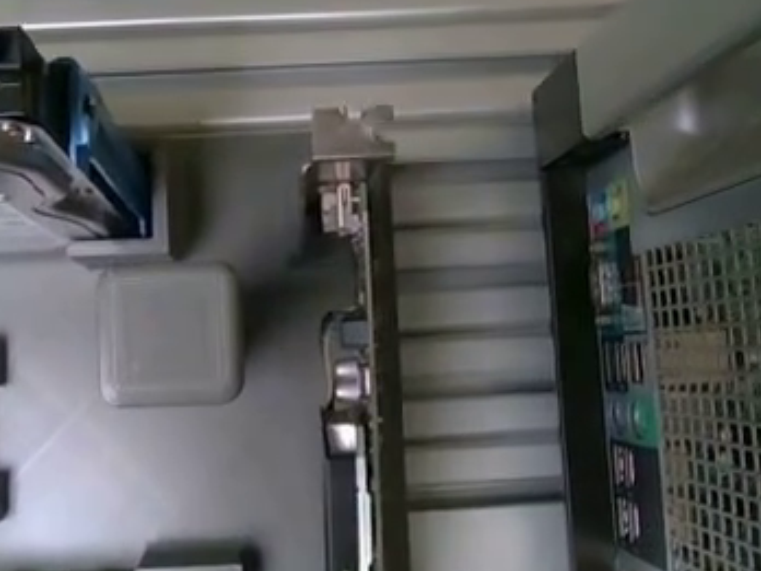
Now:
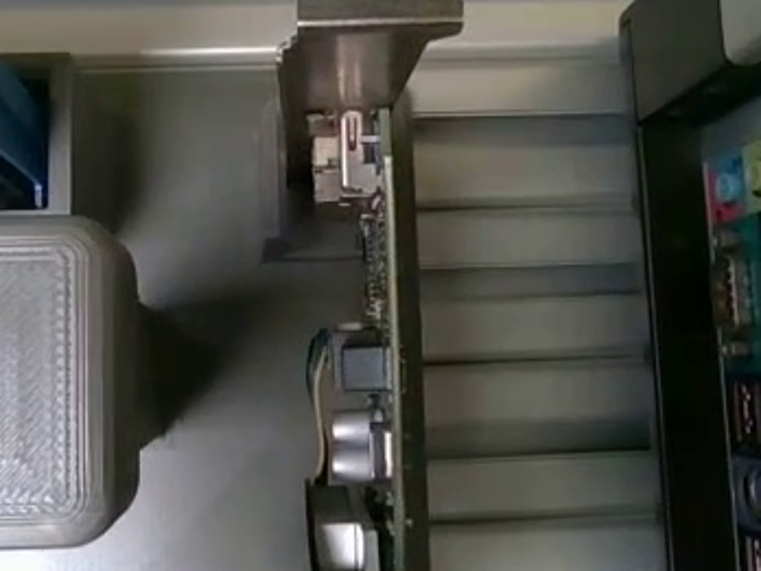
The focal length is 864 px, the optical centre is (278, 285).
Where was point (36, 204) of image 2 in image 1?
[141, 233]
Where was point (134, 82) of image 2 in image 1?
[198, 144]
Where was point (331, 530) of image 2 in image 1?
[336, 429]
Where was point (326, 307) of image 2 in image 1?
[331, 295]
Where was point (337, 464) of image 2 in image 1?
[339, 392]
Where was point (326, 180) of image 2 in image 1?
[330, 218]
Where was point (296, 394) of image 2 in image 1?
[313, 350]
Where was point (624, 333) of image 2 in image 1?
[535, 312]
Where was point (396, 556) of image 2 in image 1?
[374, 440]
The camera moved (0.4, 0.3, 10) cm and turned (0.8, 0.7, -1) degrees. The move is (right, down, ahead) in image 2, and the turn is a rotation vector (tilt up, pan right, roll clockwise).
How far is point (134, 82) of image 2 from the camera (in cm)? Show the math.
In image 1: (198, 144)
Lens distortion: small
Without the rotation = (198, 144) rotated by (-0.8, -0.7, 1) degrees = (190, 155)
Shift in y = 155 - 82 = 73 px
Pixels from centre = 155 - 285 = -130 px
Depth = (focal length * move down - pixels from centre * move ahead) / shift = (864 * 0.3 - (-130) * 10) / 73 = (259.2 - (-1300)) / 73 = 1559.2 / 73 = 21.4 cm
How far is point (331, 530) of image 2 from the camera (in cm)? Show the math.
In image 1: (336, 429)
Lens distortion: small
Without the rotation = (336, 429) rotated by (-0.8, -0.7, 1) degrees = (323, 442)
Shift in y = 442 - 530 = -88 px
Pixels from centre = 442 - 285 = 157 px
Depth = (focal length * move down - pixels from centre * move ahead) / shift = (864 * 0.3 - 157 * 10) / (-88) = (259.2 - 1570) / (-88) = -1310.8 / (-88) = 14.9 cm
